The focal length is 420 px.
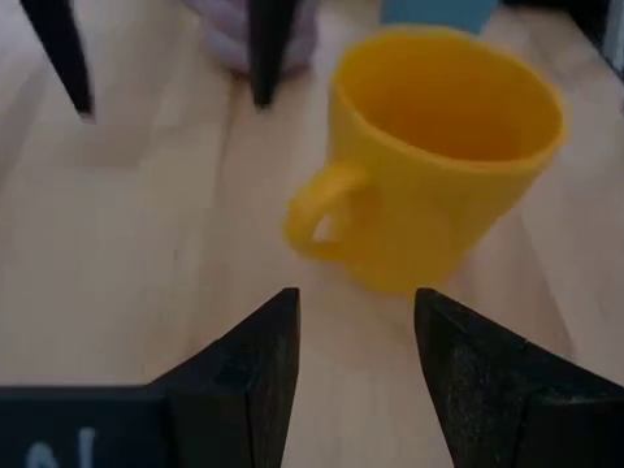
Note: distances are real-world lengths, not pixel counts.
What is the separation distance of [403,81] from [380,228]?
7.2cm

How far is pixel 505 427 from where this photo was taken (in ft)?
0.208

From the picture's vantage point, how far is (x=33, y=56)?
0.310 m

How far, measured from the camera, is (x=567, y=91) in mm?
346

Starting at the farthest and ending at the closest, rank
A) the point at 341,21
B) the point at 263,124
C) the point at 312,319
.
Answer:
the point at 341,21
the point at 263,124
the point at 312,319

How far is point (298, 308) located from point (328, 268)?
124 millimetres

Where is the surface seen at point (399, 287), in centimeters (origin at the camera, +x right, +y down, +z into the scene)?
(4.3, 2.7, 20.7)

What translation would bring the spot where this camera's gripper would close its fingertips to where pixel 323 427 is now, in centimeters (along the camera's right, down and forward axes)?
(-0.9, 6.0, 6.3)

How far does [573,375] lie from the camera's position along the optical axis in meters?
0.062

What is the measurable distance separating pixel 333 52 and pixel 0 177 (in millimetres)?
251

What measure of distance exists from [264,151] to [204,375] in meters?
0.220

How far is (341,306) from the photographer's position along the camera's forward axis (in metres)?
0.207

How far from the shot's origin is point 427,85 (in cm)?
19.2

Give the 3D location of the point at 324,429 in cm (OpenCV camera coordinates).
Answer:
(0.5, 8.0, 17.2)

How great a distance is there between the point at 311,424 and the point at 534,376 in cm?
13.0

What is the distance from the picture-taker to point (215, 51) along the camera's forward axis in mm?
298

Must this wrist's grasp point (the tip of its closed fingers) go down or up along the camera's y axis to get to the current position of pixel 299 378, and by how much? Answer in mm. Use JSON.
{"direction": "down", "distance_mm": 43}

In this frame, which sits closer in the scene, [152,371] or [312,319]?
[152,371]

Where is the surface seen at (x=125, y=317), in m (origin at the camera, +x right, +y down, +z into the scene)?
(-0.085, 0.038, 0.194)

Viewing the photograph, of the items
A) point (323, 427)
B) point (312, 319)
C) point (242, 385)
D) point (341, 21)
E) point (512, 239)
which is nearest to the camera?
point (242, 385)

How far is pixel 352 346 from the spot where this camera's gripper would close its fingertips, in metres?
0.092

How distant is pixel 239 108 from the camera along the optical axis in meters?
0.294

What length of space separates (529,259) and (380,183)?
135 mm

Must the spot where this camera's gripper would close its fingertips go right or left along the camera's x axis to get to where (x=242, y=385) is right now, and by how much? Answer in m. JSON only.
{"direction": "left", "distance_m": 0.024}

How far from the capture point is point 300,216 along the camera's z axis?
145 millimetres

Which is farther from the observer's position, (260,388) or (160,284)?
(160,284)
